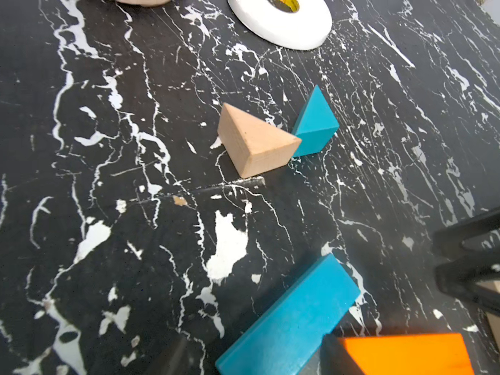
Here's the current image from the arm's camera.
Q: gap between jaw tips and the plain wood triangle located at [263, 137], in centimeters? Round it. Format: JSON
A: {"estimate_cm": 11}
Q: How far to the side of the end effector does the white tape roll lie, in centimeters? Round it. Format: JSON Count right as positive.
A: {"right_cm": 4}
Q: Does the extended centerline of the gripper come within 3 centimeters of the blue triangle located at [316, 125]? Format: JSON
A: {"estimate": false}
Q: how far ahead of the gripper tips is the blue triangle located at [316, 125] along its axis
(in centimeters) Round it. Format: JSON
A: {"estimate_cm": 12}
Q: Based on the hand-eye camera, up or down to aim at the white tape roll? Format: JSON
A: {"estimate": "up"}
